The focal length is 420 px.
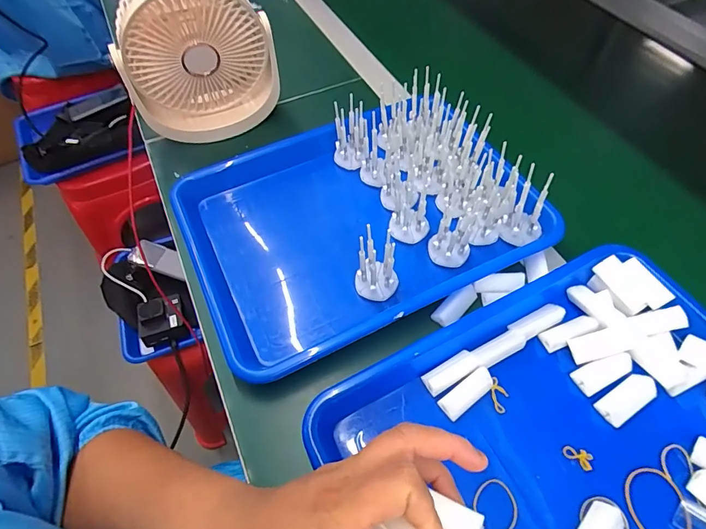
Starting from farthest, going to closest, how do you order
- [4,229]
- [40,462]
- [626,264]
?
[4,229]
[626,264]
[40,462]

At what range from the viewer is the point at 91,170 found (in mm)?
851

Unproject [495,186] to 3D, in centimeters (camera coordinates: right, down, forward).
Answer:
(13.8, -7.6, 40.2)

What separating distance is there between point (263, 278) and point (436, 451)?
0.24 m

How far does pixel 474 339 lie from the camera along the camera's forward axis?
0.35 meters

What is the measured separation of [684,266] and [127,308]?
34.38 inches

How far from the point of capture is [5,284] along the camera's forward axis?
138.0 centimetres

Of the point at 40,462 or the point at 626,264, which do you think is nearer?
the point at 40,462

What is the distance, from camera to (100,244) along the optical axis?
41.29 inches

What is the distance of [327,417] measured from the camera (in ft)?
1.03

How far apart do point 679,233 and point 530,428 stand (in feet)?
1.41

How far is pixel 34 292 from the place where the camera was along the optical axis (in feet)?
4.15

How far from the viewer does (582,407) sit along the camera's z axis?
326 mm

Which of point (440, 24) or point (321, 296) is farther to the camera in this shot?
point (440, 24)

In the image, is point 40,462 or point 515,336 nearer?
point 40,462

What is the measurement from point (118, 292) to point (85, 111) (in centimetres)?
42.5

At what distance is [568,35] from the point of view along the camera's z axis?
3.828 ft

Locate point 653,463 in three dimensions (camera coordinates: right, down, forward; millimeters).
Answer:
(215, 143, 298)

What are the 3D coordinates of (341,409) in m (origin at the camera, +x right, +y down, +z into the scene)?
(-0.009, 0.111, 0.319)

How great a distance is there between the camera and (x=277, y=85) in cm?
51.2

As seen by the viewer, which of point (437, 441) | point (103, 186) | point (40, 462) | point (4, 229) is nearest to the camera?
point (437, 441)

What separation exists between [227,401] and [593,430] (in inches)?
11.33

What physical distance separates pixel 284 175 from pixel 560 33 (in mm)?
1094
